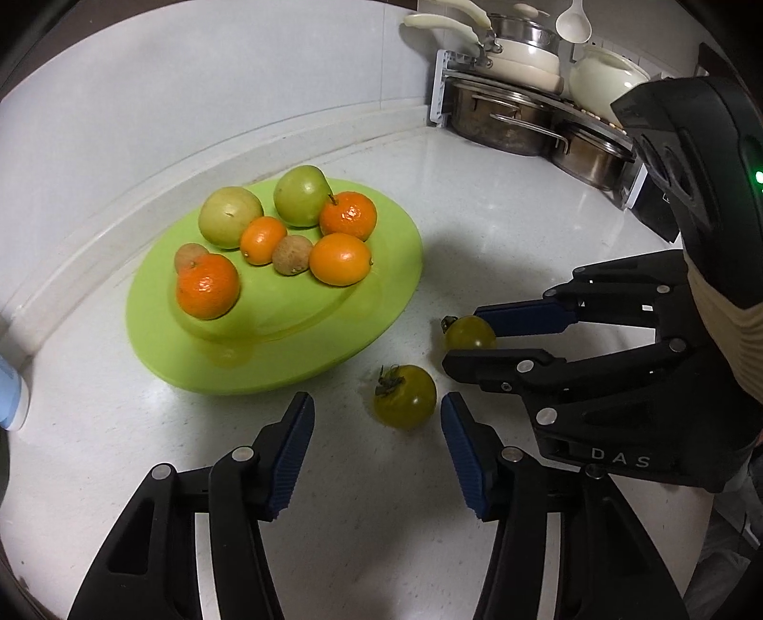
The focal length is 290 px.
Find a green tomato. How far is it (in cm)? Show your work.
Pixel: (406, 392)
Endpoints: (398, 428), (414, 365)
Apparent size = √((414 − 398)² + (428 − 365)²) = 65 px
True size ≈ 2.8 cm
Depth = focal length × true size / apparent size = 290 × 2.8 / 65 = 12.5 cm
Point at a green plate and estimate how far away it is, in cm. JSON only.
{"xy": [292, 328], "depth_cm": 16.2}
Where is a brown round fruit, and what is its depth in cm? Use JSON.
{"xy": [292, 250], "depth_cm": 17.4}
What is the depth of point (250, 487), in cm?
6.4
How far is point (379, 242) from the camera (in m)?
0.201
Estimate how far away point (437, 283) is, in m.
0.197
